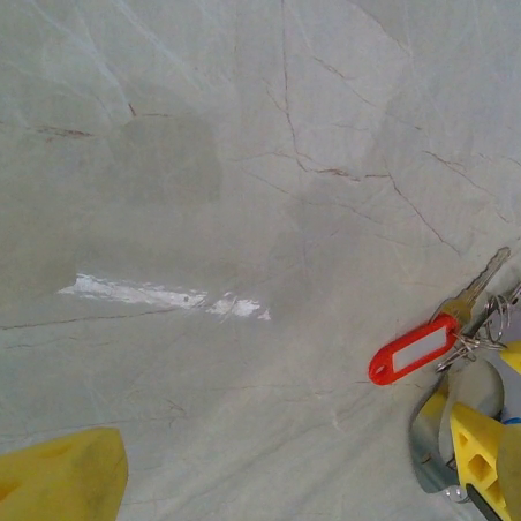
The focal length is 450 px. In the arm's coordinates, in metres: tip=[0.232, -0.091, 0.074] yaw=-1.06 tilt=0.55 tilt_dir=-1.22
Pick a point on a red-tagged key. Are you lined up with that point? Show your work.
Red-tagged key: at (430, 340)
Where the gripper would land: (205, 307)
Offset right in the image ≈ 0.100 m
Offset up in the image ≈ -0.054 m
Image right, in the arm's axes = (cos(yaw), sin(yaw)) = (cos(-1.06), sin(-1.06)) = (0.489, -0.872)
Image up, in the arm's axes = (-sin(yaw), cos(yaw)) = (0.872, 0.489)
Move = offset right × image right + offset up × image up = 0.100 × (0.489, -0.872) + (-0.054) × (0.872, 0.489) = (0.002, -0.114) m
Goal = tip + move = (0.232, -0.091) + (0.002, -0.114) = (0.234, -0.205) m
Length of the move = √(0.002² + (-0.114)²) = 0.114 m
Lined up (within 0.02 m)? 0.114 ≥ 0.02, so no
